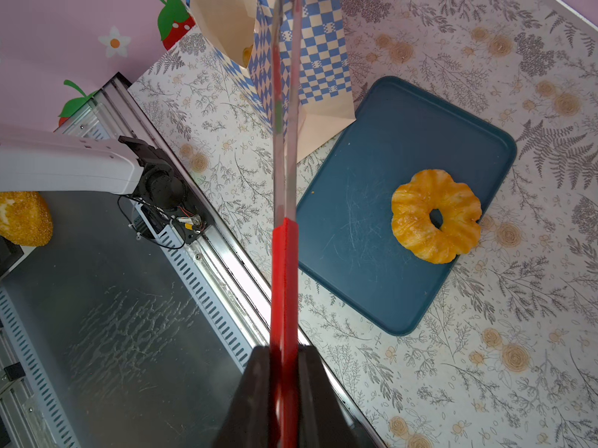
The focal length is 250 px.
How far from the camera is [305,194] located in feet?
1.589

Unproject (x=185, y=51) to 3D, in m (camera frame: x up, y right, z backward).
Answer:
(0.374, -0.265, -0.558)

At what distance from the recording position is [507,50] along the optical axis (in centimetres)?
50.4

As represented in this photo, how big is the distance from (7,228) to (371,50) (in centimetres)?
82.7

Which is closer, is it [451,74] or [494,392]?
[494,392]

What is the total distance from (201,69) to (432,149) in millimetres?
510

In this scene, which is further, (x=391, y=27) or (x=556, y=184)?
(x=391, y=27)

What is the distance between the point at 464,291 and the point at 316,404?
47.8 centimetres

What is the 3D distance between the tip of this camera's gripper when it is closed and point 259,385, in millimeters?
25

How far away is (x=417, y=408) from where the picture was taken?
43.3cm

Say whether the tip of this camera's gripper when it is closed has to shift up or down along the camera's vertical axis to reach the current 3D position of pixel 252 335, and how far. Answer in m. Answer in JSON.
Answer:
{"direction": "down", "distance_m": 0.145}

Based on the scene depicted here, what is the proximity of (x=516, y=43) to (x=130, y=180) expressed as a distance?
0.717 meters

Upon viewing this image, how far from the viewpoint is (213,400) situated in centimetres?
45.1

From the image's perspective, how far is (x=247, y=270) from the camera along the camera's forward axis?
0.487m

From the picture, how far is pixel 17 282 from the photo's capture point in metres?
0.511

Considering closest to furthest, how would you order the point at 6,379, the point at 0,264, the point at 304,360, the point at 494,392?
1. the point at 304,360
2. the point at 494,392
3. the point at 6,379
4. the point at 0,264

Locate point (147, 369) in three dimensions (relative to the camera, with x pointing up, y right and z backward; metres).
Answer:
(-0.264, -0.296, -0.467)

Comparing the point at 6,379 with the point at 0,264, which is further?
the point at 0,264

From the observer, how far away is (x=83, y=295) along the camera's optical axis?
49.7 centimetres

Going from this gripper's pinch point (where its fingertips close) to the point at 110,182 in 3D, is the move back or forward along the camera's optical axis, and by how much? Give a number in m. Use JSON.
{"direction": "forward", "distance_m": 0.225}

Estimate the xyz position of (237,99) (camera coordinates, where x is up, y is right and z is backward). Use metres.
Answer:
(0.252, -0.134, -0.532)

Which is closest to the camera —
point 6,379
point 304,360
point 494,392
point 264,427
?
point 264,427

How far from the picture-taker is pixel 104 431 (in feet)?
1.494

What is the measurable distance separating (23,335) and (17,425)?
16.2 cm

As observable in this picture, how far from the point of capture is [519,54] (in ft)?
1.644

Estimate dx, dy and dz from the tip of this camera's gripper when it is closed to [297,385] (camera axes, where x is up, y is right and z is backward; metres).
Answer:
(0.001, 0.007, 0.012)

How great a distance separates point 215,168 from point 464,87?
50.5cm
